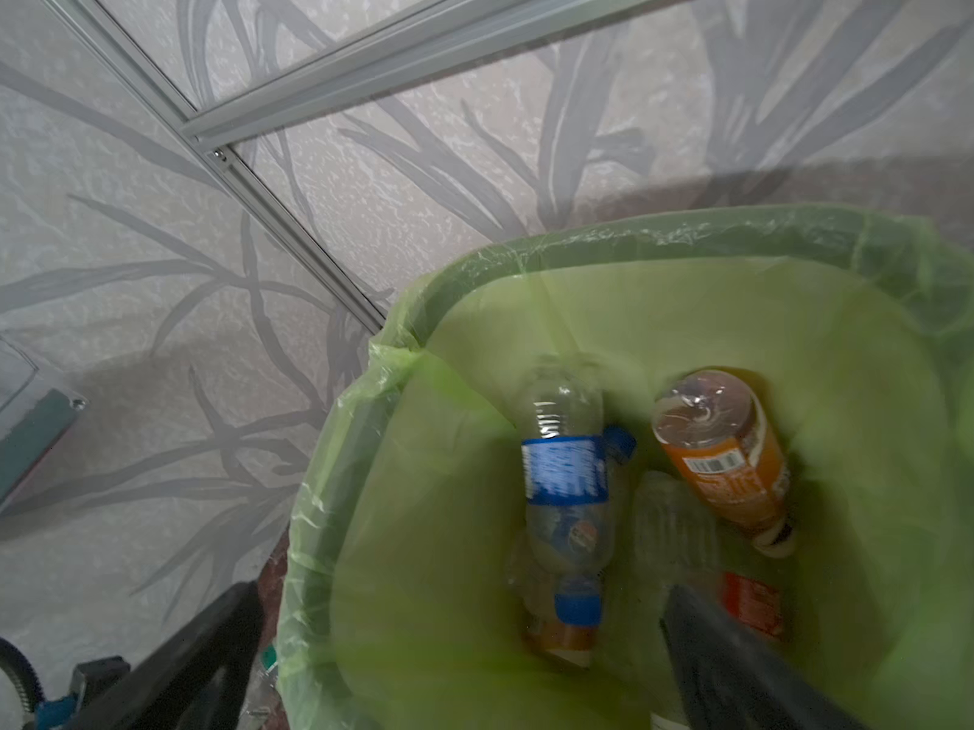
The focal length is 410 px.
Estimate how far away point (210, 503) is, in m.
0.62
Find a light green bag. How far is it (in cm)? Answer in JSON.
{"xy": [884, 336], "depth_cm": 15.9}
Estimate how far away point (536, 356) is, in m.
0.30
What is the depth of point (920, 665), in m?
0.13
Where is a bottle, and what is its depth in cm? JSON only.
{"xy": [710, 424], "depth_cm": 24.7}
